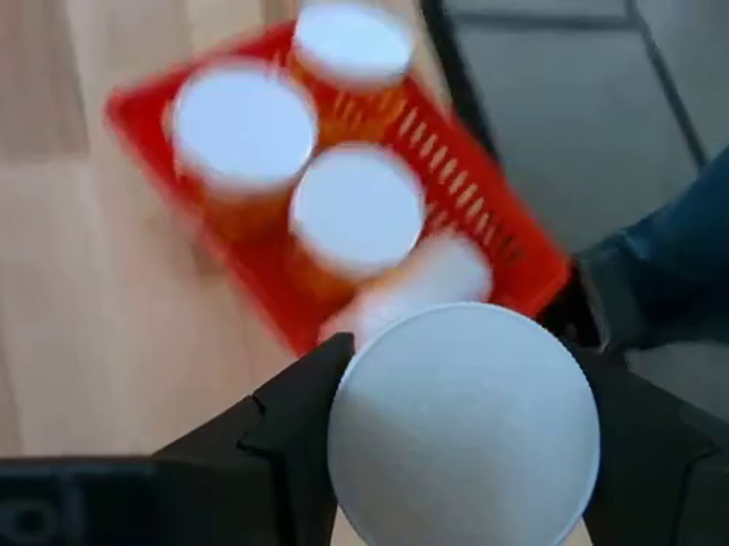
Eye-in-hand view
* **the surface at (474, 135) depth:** 28.1 cm
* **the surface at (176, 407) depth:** 20.0 cm
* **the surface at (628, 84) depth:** 168.2 cm
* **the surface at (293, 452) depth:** 6.8 cm
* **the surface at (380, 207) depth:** 17.0 cm
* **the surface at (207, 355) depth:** 20.9 cm
